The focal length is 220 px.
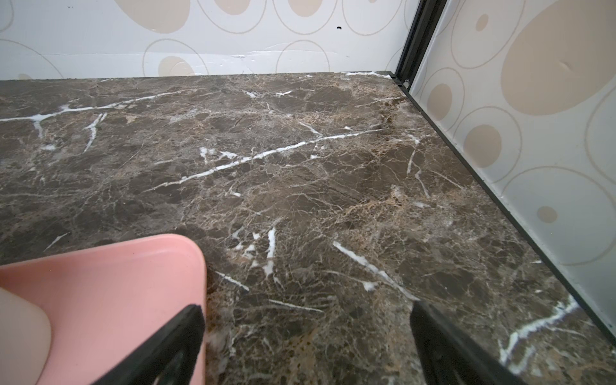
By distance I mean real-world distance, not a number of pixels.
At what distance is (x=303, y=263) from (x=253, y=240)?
0.150 ft

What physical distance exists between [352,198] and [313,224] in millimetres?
49

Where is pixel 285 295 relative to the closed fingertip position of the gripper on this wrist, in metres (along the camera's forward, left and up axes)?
(0.063, 0.015, -0.021)

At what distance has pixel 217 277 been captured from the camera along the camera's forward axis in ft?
0.529

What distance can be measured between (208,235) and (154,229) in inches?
1.82

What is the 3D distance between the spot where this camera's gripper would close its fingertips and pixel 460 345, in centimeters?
5.6

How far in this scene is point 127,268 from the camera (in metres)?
0.161

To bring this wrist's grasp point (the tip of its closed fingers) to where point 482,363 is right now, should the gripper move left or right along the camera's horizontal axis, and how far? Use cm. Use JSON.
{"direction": "right", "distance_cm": 5.1}

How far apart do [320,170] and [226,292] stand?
0.453ft

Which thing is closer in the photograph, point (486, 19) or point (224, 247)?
point (224, 247)

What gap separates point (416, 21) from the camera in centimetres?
37.3

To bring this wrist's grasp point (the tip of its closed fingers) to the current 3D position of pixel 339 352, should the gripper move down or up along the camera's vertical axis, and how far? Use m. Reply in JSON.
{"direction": "down", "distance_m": 0.048}

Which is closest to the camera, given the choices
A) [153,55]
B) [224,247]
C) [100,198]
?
[224,247]

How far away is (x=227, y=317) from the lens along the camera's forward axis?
0.146 metres

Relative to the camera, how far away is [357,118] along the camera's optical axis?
297 mm

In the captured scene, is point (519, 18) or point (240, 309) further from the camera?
point (519, 18)

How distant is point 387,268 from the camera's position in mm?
175

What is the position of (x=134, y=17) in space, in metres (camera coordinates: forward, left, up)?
(0.319, 0.257, 0.241)

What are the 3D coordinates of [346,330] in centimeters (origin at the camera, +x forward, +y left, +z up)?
(14.7, -2.6, -8.9)

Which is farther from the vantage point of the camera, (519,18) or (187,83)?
(187,83)

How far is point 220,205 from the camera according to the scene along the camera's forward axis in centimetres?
19.9

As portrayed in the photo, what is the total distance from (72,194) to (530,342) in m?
0.385

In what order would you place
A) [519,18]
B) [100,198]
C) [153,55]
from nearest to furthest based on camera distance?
1. [100,198]
2. [519,18]
3. [153,55]

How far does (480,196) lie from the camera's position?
226mm

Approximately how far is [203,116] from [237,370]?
258 millimetres

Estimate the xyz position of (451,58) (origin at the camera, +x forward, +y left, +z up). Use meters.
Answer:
(0.348, -0.232, 0.201)

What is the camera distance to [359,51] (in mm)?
403
